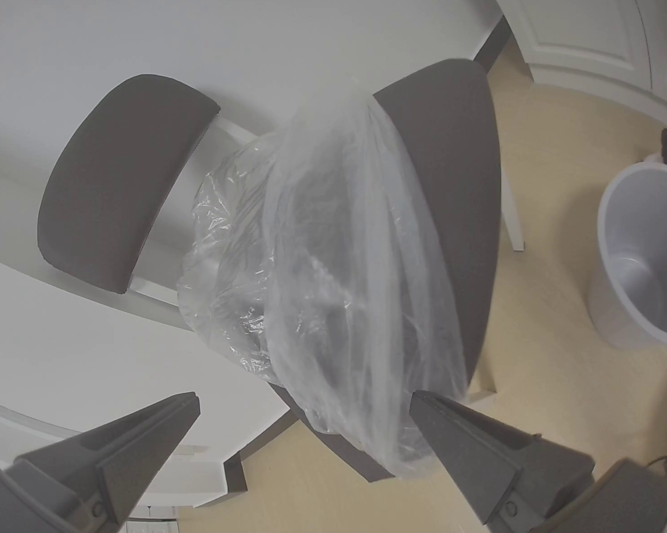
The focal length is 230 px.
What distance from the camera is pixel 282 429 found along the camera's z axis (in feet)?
2.317

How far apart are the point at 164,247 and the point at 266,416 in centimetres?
58.2

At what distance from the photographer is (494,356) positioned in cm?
42.2

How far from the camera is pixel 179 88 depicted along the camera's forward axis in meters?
0.299

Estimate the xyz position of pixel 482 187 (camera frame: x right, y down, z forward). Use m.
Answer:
(0.097, -0.051, 0.136)

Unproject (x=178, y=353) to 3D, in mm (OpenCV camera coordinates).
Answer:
(-291, 165, 362)

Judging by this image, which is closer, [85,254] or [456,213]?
[456,213]

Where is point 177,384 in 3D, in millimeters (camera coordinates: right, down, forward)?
(-340, 262, 403)

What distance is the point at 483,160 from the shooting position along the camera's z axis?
5.57 inches

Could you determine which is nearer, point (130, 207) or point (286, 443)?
point (130, 207)

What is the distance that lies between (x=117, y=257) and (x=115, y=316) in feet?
0.327

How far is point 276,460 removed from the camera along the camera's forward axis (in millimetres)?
684

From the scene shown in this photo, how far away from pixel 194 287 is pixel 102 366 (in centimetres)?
36.8

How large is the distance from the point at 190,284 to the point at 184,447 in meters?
0.797

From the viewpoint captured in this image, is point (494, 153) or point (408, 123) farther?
point (408, 123)

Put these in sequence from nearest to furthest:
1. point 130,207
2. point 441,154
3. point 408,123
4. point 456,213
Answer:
1. point 456,213
2. point 441,154
3. point 408,123
4. point 130,207

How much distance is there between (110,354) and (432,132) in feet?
1.902

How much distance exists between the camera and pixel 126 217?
26.7cm

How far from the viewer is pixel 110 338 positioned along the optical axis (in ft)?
0.927

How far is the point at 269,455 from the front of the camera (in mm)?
717

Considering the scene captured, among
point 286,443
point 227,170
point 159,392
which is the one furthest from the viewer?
point 286,443

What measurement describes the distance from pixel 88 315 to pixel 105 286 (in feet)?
0.239

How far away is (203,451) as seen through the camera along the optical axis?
0.640 meters
